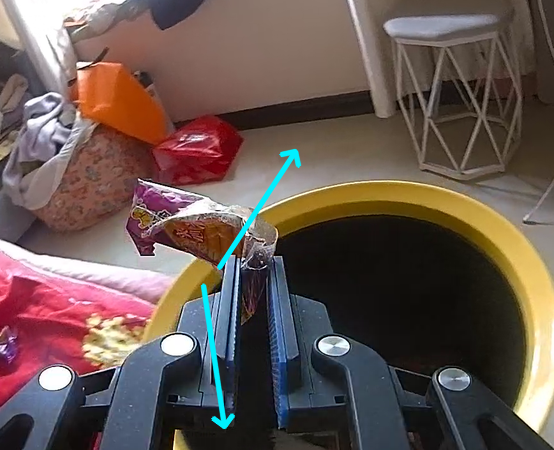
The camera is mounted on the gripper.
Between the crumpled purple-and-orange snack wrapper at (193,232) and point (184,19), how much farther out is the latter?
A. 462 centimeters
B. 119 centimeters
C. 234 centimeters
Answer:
B
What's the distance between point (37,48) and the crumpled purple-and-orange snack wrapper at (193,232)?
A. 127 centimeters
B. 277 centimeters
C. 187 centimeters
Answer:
C
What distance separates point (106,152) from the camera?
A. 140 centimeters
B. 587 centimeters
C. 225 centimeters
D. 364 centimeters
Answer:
A
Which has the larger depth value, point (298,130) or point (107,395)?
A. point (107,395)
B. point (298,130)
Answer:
B
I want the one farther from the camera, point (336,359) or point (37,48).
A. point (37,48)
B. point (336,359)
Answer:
A
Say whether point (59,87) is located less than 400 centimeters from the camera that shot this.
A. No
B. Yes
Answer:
B
